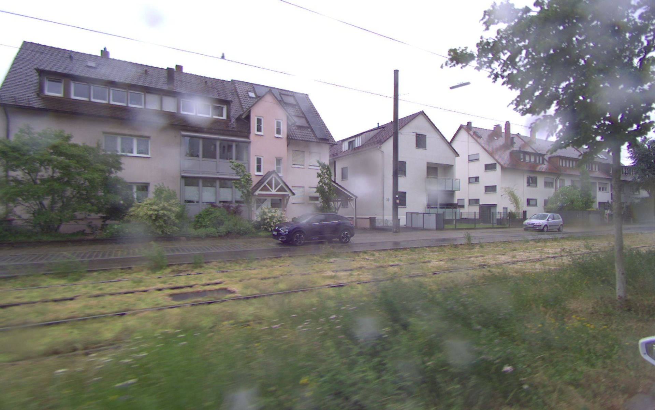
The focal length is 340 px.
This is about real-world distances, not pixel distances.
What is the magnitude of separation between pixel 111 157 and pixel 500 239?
2063cm

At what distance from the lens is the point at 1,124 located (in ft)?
57.6

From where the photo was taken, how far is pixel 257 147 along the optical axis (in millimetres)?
23814

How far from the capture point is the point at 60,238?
49.1 ft

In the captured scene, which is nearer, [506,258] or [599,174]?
[506,258]

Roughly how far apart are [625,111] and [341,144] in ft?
112

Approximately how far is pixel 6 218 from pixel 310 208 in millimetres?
17500

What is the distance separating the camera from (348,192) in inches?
1130

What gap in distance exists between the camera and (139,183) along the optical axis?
19007 millimetres

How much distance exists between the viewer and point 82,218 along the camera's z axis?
19282mm

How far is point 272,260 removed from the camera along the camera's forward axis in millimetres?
10039

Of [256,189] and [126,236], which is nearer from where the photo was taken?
[126,236]

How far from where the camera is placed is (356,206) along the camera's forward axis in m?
34.2

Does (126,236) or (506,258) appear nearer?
(506,258)

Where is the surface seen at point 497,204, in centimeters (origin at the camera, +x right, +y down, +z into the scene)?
(1951, -38, 3914)

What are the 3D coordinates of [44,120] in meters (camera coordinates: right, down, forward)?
(-15.67, -4.58, 18.41)

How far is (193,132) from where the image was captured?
2157cm

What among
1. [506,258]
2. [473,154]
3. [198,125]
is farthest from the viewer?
[473,154]

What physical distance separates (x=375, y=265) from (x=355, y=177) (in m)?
25.5

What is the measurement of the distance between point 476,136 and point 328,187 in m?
27.0

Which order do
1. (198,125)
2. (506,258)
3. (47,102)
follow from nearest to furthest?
(506,258)
(47,102)
(198,125)

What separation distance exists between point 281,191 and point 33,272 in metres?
17.4

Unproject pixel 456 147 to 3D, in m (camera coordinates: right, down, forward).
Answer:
(16.68, -7.61, 44.10)
